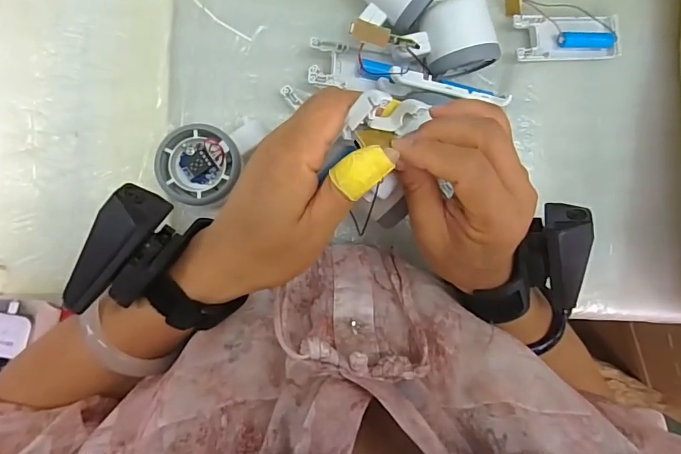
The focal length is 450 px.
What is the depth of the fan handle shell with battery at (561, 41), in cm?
40.4
